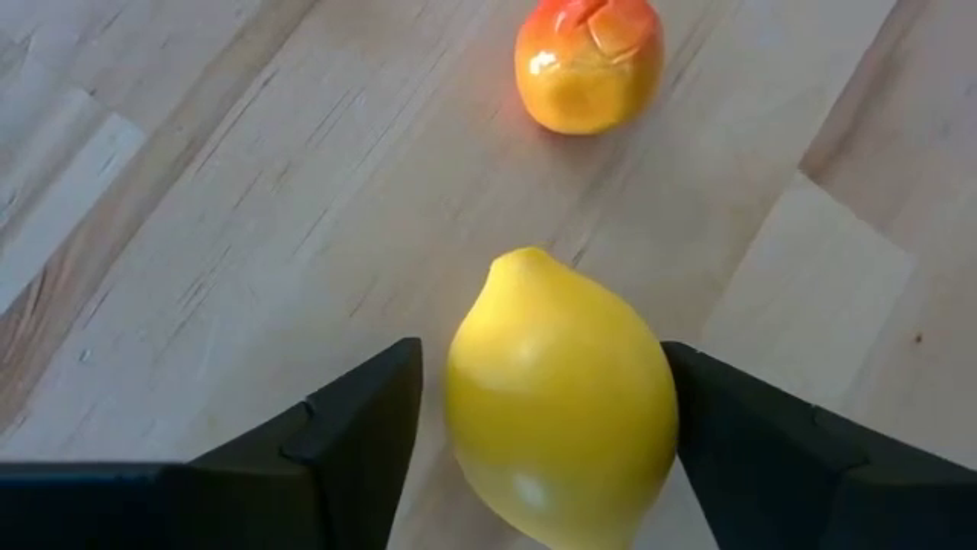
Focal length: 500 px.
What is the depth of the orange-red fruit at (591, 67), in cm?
10.6
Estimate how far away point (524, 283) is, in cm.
9.1
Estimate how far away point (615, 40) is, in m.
0.10
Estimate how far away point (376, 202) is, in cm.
11.6
